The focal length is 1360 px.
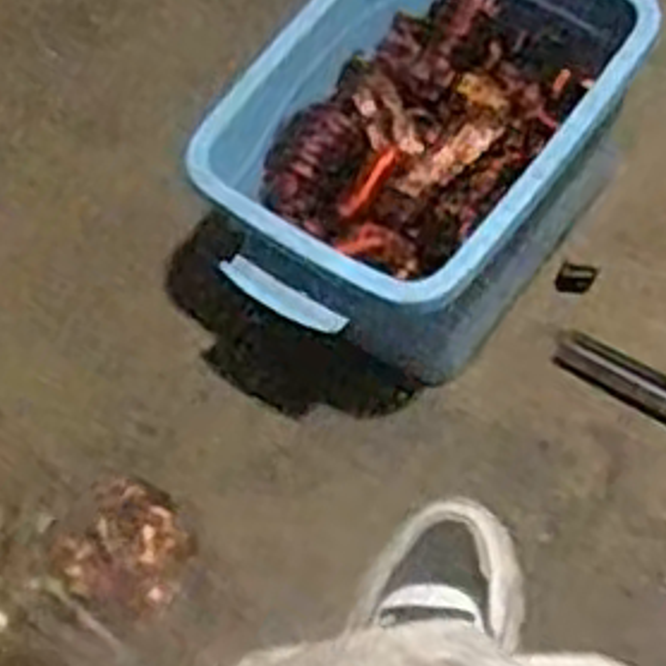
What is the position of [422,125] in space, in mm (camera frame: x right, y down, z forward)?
(57, -131, 858)

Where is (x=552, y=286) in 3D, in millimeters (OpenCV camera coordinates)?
(145, -31, 893)

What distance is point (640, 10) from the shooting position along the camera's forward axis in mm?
797

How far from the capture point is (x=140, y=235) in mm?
964

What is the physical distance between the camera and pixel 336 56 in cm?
86.5

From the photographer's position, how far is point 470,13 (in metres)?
0.864

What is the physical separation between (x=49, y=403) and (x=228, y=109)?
0.241 metres

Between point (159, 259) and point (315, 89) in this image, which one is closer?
point (315, 89)

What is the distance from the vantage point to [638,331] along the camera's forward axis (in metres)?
0.866

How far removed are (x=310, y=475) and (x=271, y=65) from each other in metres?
0.265

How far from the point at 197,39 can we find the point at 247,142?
23.5cm

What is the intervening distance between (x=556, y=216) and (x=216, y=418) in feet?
0.868

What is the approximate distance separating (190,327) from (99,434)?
0.312ft

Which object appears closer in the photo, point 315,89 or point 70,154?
point 315,89

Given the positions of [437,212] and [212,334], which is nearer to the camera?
[437,212]

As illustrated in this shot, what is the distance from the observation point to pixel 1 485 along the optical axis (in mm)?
867

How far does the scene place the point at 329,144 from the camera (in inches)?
33.89

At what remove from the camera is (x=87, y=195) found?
98.1 centimetres

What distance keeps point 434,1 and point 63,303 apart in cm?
32.5

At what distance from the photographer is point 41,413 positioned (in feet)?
3.009

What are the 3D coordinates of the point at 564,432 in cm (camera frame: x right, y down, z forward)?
(14.6, 6.3, 85.1)
